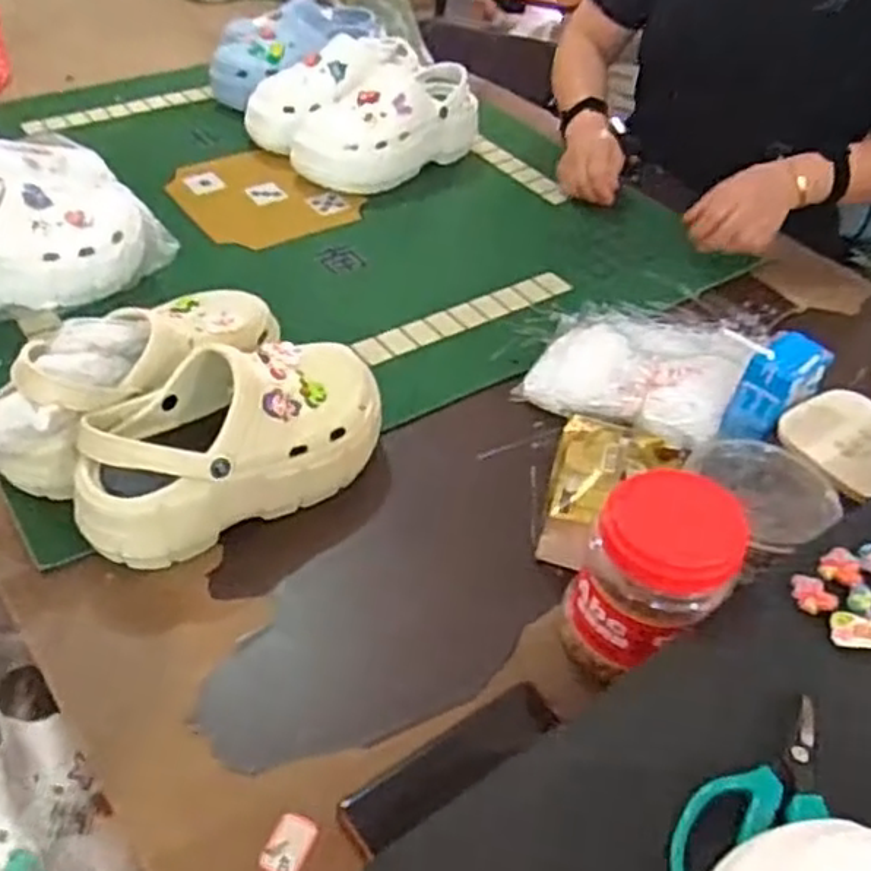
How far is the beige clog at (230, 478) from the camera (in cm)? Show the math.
Edges: (74, 513), (377, 379)
Physical size: about 26.5 cm
Size in pixels = sqrt((377 - 74)^2 + (513 - 379)^2) = 331 px
Focal length: about 870 px
Distance = focal length * physical size / size in pixels = 870 * 26.5 / 331 = 69.7 cm
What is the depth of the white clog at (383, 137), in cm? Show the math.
Edges: (292, 167), (472, 90)
Physical size: about 25.5 cm
Size in pixels = sqrt((472 - 292)^2 + (167 - 90)^2) = 196 px
Distance = focal length * physical size / size in pixels = 870 * 25.5 / 196 = 113.2 cm
